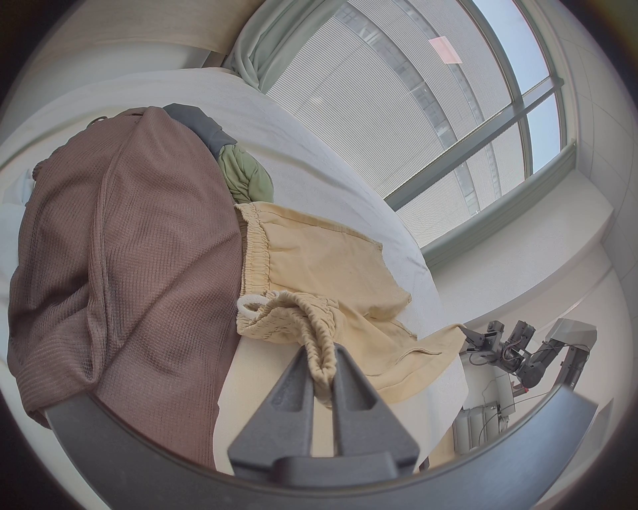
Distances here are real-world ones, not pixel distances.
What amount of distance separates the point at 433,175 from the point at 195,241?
5.278 feet

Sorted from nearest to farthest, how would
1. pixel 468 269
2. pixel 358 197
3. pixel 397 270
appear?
pixel 397 270 < pixel 358 197 < pixel 468 269

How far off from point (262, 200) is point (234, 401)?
268mm

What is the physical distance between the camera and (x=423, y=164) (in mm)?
1219

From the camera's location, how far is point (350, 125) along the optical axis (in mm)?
1004

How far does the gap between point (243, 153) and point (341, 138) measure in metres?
1.100

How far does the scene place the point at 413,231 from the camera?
64.58 inches

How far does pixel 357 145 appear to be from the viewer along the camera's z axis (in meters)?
1.120

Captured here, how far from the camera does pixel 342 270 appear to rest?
0.348 m

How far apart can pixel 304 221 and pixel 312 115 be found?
106.2 cm

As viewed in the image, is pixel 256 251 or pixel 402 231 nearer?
pixel 256 251

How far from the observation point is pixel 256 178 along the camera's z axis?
0.819 ft

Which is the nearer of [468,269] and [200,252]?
[200,252]

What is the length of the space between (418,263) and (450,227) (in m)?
1.040

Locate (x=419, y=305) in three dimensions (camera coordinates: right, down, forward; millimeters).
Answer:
(396, 199, 608)

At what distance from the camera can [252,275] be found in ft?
0.613

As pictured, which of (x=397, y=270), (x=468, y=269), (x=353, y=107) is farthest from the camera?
(x=468, y=269)

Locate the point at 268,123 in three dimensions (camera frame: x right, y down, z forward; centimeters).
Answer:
(-17.3, -45.5, 49.3)

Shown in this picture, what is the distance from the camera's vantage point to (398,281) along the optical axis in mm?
553

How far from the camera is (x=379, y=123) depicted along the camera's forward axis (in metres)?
0.990

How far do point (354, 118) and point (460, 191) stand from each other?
1.174 meters

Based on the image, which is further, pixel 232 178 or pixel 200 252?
pixel 232 178

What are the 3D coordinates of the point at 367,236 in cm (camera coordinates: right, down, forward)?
(14.4, -5.5, 49.9)
